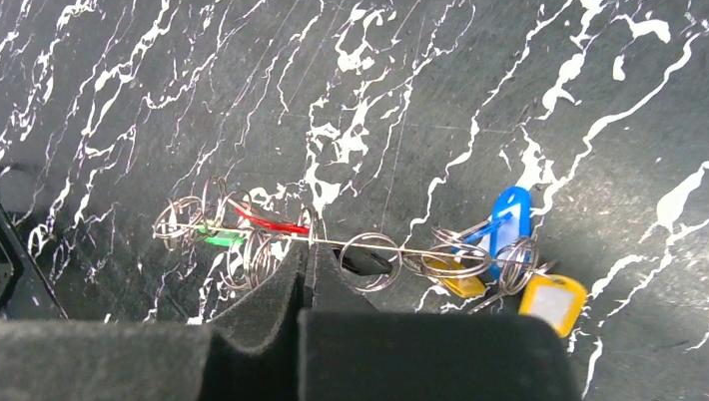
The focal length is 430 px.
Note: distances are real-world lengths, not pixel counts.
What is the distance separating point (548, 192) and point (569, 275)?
4.0cm

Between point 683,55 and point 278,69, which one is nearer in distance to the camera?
point 683,55

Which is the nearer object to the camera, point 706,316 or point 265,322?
point 265,322

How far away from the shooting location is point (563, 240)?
20.7 centimetres

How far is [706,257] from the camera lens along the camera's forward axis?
0.184 m

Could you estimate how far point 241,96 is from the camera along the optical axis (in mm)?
303

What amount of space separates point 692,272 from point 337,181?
175 millimetres

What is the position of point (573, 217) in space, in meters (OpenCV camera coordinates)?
(0.102, 0.008, 0.206)

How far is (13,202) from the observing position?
42.9 centimetres

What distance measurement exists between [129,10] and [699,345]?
45.2cm

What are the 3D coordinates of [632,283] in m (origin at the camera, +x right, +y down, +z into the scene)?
(0.121, 0.036, 0.194)

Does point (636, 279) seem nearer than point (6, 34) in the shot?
Yes

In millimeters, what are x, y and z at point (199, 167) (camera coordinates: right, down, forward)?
(-115, -25, 315)

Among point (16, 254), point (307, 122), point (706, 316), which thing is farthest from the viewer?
point (16, 254)

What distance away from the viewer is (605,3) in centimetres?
20.9

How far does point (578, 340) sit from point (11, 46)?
23.77 inches

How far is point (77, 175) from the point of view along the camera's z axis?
0.382 meters

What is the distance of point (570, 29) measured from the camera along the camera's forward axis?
0.704 feet

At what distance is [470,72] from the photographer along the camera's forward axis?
0.234 meters

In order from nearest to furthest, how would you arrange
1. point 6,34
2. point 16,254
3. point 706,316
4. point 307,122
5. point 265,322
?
point 265,322 < point 706,316 < point 307,122 < point 16,254 < point 6,34

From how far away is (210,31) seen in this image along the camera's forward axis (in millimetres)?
324

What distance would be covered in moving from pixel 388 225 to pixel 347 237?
0.027m

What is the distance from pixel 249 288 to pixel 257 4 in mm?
200
